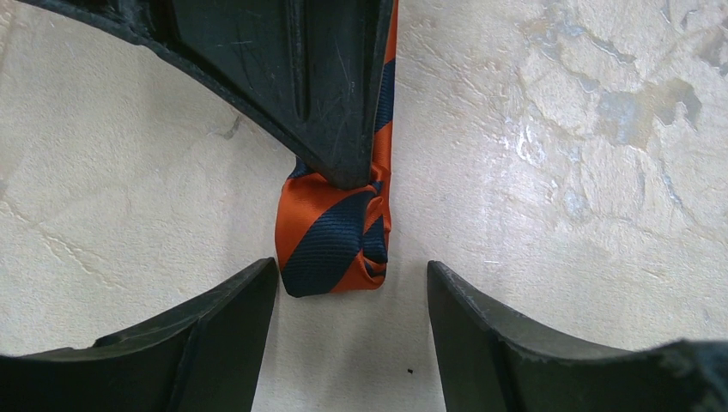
(1) what is distance of point (81, 336) to the camera
Solution: 6 inches.
(2) Please identify which of point (291, 227) and point (687, 207) is nearest the camera.
Solution: Point (291, 227).
(3) For the log: distance between point (700, 83) and point (291, 227)?
Solution: 8 inches.
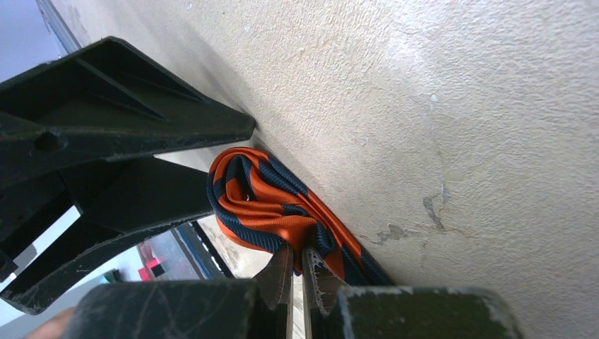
(4) what is distance of point (210, 20) to the camera
Solution: 6 inches.
(5) Please identify which of point (47, 263) and point (496, 238) is nearest the camera.
Solution: Point (496, 238).
(6) For the log: distance between point (496, 238) and point (305, 187)?
Solution: 3 inches.
